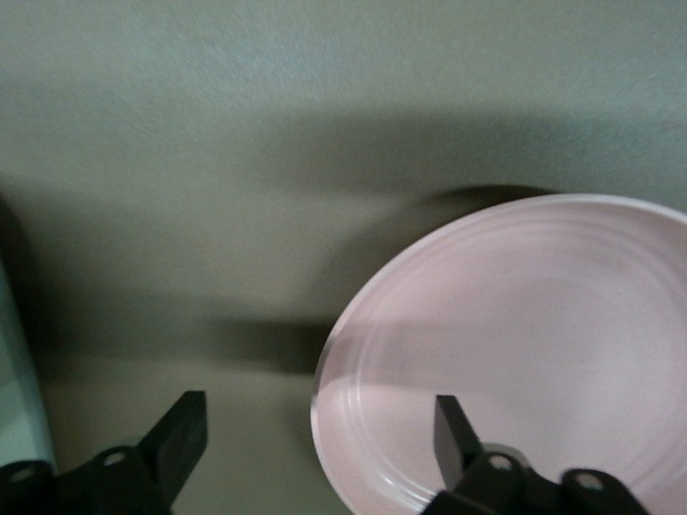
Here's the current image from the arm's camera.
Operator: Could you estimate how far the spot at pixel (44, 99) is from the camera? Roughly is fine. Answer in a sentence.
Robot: I'd say 16 centimetres.
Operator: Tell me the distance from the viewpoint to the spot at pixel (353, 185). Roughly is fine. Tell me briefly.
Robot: Roughly 17 centimetres from the viewpoint.
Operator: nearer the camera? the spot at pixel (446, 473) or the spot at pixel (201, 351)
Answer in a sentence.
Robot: The spot at pixel (446, 473) is the nearer one.
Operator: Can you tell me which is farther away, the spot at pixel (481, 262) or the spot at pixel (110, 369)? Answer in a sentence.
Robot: The farther one is the spot at pixel (110, 369).
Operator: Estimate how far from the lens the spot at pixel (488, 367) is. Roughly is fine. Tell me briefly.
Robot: Roughly 20 centimetres from the viewpoint.
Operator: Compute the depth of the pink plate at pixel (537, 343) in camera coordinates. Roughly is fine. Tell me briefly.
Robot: Depth: 19 centimetres.
